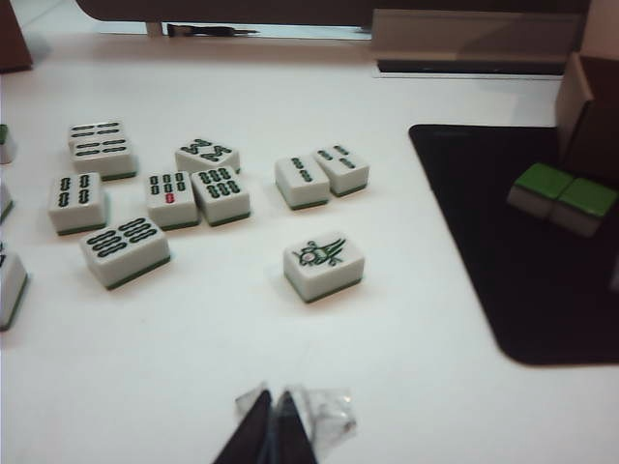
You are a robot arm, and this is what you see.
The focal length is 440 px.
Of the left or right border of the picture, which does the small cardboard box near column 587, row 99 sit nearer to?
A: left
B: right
B
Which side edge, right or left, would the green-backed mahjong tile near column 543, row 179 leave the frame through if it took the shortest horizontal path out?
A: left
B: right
B
